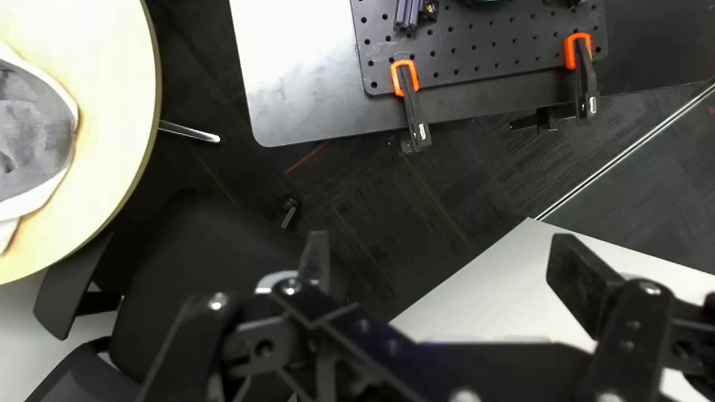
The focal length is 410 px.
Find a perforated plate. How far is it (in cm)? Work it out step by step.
Pixel: (487, 41)
Opposite edges: (357, 47), (607, 47)
Span in pixels = 607 − 357 = 250 px
Actual span ≈ 30.4 cm
Depth = focal length × actual span ÷ span in pixels = 410 × 30.4 ÷ 250 = 49.9 cm
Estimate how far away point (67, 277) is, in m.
0.77
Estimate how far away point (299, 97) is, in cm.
49.1
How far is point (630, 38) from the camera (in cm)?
51.2
